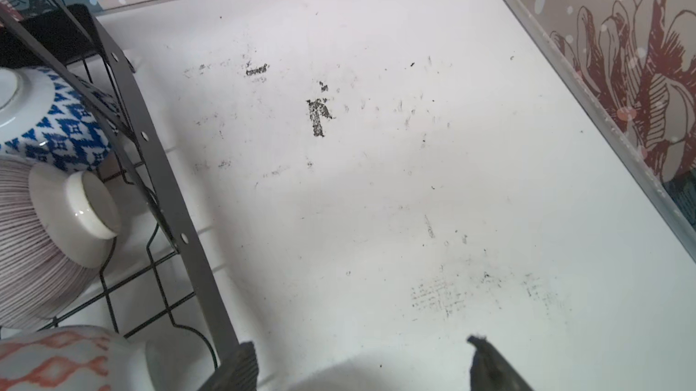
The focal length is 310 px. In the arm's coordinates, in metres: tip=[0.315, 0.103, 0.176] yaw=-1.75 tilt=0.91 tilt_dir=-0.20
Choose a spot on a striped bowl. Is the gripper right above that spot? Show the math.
Striped bowl: at (7, 234)
Going straight down, the gripper lands at: (357, 346)
Error right in the image ≈ -0.195 m
Error up in the image ≈ 0.055 m
Image right, in the arm's axes = (cos(yaw), sin(yaw)) = (cos(-1.75), sin(-1.75)) = (-0.178, -0.984)
Image up, in the arm's axes = (-sin(yaw), cos(yaw)) = (0.984, -0.178)
Move = error right * image right + error up * image up = -0.195 * (-0.178, -0.984) + 0.055 * (0.984, -0.178) = (0.089, 0.182) m
Target = tip + move = (0.315, 0.103) + (0.089, 0.182) = (0.404, 0.285) m
Distance to move = sqrt(0.089^2 + 0.182^2) = 0.203 m
Lined up (within 0.02 m)? 0.203 >= 0.02, so no
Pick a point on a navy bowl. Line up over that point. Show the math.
Navy bowl: at (30, 120)
Going straight down, the gripper lands at: (357, 346)
Error right in the image ≈ -0.248 m
Error up in the image ≈ 0.146 m
Image right, in the arm's axes = (cos(yaw), sin(yaw)) = (cos(-1.75), sin(-1.75)) = (-0.178, -0.984)
Image up, in the arm's axes = (-sin(yaw), cos(yaw)) = (0.984, -0.178)
Move = error right * image right + error up * image up = -0.248 * (-0.178, -0.984) + 0.146 * (0.984, -0.178) = (0.188, 0.218) m
Target = tip + move = (0.315, 0.103) + (0.188, 0.218) = (0.503, 0.321) m
Distance to move = sqrt(0.188^2 + 0.218^2) = 0.288 m
Lined up before moving (within 0.02 m)? 0.288 >= 0.02, so no
